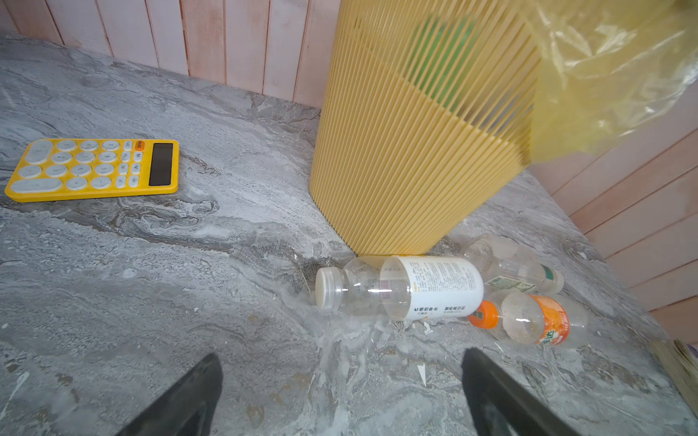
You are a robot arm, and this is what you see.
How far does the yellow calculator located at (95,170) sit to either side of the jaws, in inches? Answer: Probably 10.5 inches to the left.
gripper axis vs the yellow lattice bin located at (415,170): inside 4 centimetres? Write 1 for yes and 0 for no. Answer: 0
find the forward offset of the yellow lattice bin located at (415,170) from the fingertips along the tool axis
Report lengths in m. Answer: 0.141 metres more.
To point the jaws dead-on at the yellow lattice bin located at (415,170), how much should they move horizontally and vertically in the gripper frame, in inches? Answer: Shift 2.4 inches to the right and 1.3 inches up.
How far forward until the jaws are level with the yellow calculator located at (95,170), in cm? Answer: Close to 19.6 centimetres.
